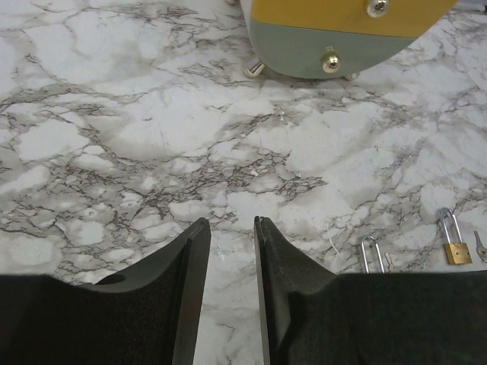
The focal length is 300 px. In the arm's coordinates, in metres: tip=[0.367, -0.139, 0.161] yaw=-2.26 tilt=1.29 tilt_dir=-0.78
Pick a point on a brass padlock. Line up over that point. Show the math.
Brass padlock: pixel (457, 250)
Spot straight below the gripper: (191, 265)
Offset right in the picture: about 0.324 m
Offset up in the picture: about 0.028 m
Picture right, in the arm's axes = (cos(yaw), sin(yaw)) = (cos(-2.26), sin(-2.26)) = (-0.636, -0.772)
Picture up, in the arm's axes = (-sin(yaw), cos(yaw)) = (0.772, -0.636)
Move = offset right * picture right + offset up * picture up = 0.324 * (-0.636, -0.772) + 0.028 * (0.772, -0.636) = (-0.184, -0.268) m
Goal = tip + move = (0.367, -0.139) + (-0.184, -0.268) = (0.183, -0.407) m
Distance to move = sqrt((-0.184)^2 + (-0.268)^2) = 0.325 m
Lined up before the move (within 0.02 m)? 0.325 >= 0.02, so no
